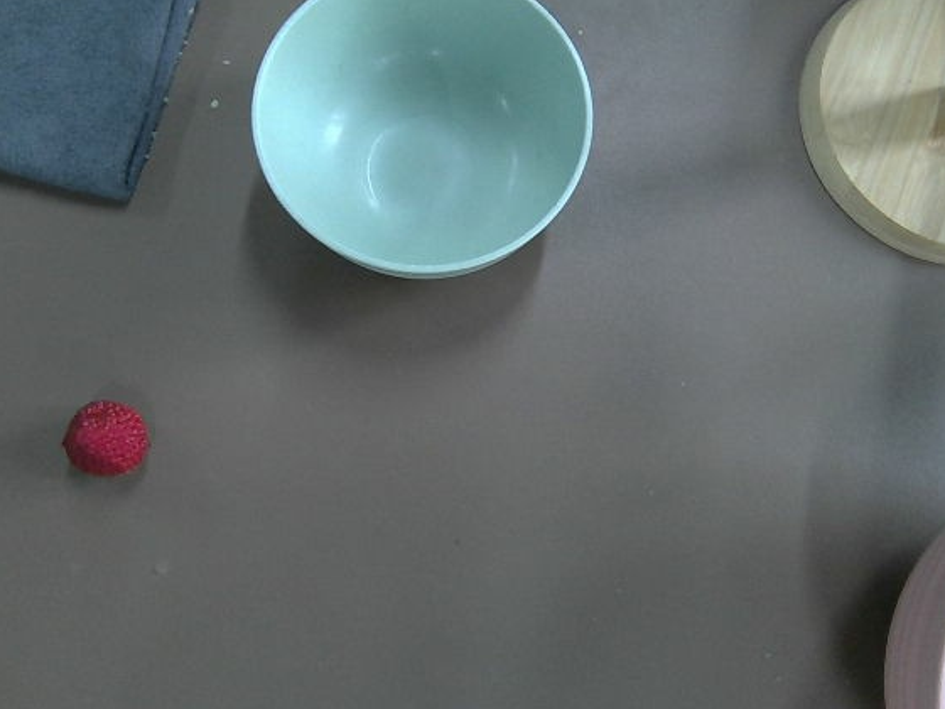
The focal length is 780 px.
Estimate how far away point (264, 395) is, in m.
0.34
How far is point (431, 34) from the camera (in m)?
0.34
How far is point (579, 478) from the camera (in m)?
0.34
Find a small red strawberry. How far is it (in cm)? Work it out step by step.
Location: (105, 441)
Edge pixels: (91, 472), (124, 406)
Span in pixels = sqrt((124 - 91)**2 + (472 - 406)**2) = 74 px
Real span ~ 2.9 cm
Depth = focal length * real span / span in pixels = 780 * 2.9 / 74 = 30.6 cm
